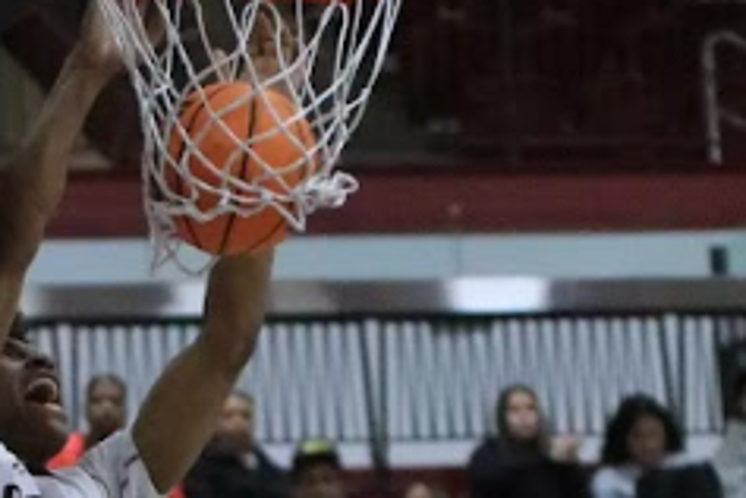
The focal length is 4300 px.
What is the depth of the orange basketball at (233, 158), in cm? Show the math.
Edge pixels: (238, 79), (238, 256)
Actual size ≈ 27.7 cm
Size in pixels = 256 - 79 = 177 px
Depth = focal length * actual size / size in pixels = 4300 * 27.7 / 177 = 672.9 cm
